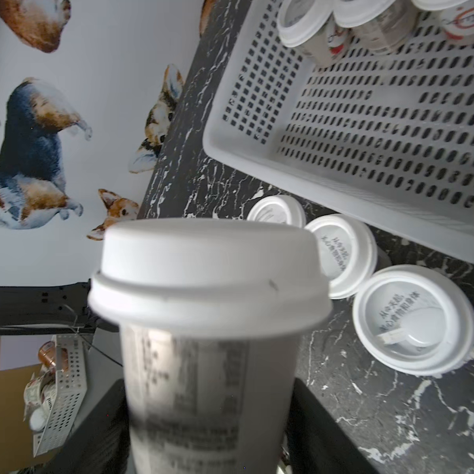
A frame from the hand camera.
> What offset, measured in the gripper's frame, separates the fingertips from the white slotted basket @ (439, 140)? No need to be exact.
To get to the white slotted basket @ (439, 140): 22 centimeters to the right, 5 centimeters up and 20 centimeters forward.
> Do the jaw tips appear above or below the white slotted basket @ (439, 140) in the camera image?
The jaw tips appear below the white slotted basket @ (439, 140) in the camera image.
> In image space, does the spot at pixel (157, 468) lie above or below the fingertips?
The spot at pixel (157, 468) appears below the fingertips in the picture.
